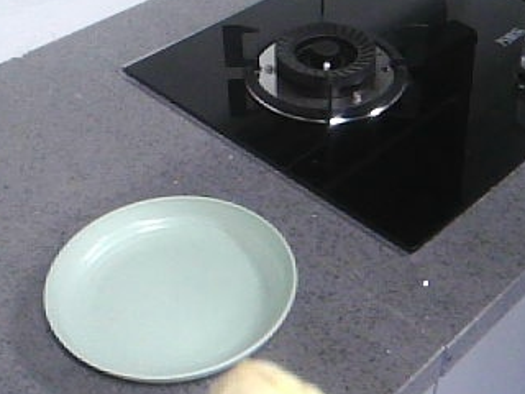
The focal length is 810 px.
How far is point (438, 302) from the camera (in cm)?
68.2
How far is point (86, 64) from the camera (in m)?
0.899
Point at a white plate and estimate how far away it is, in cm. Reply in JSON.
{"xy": [173, 286], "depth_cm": 67.4}
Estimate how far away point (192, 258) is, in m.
0.696
